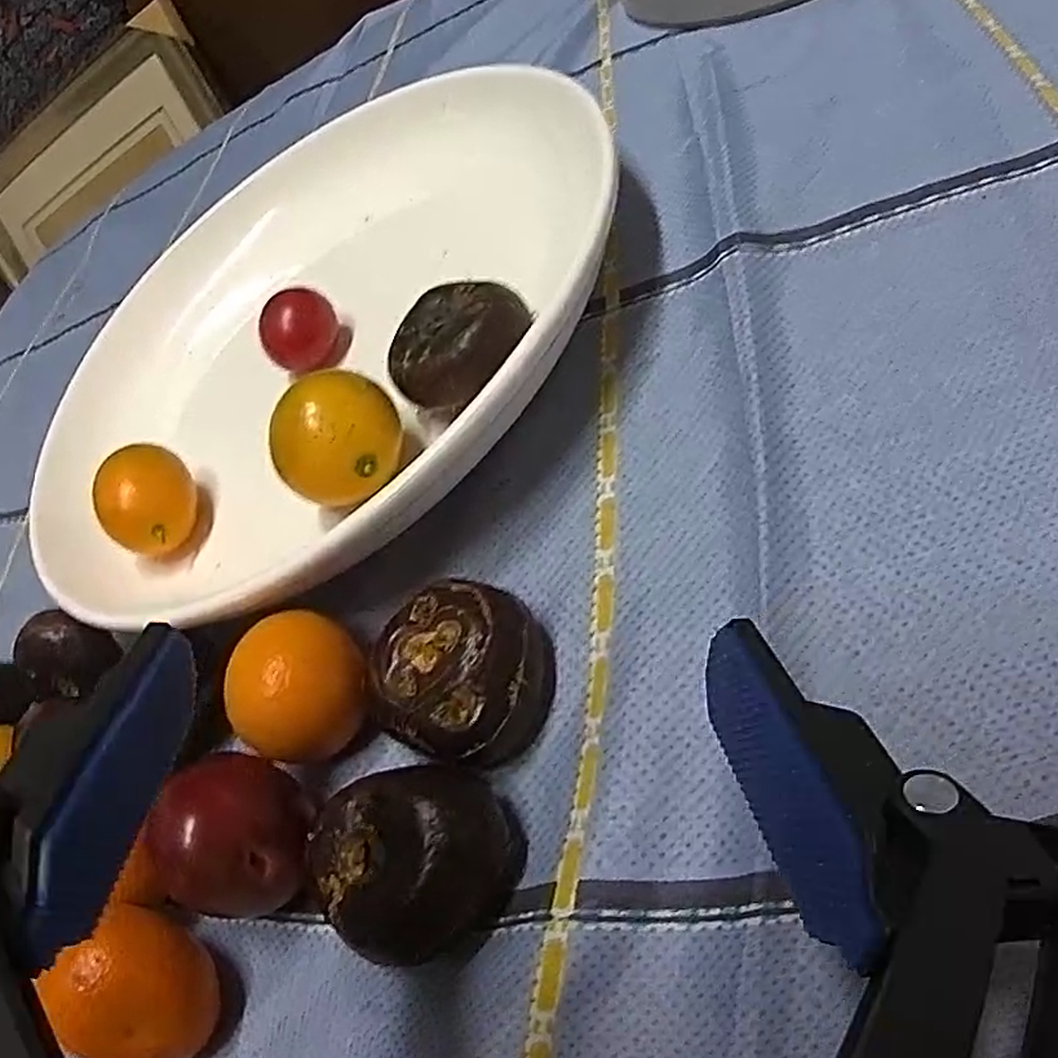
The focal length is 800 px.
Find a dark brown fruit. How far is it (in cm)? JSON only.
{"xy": [459, 332], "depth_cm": 20.4}
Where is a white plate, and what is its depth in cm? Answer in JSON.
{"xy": [487, 169], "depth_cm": 30.1}
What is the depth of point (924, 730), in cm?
11.7
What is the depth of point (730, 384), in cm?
18.8
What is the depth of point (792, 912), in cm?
11.0
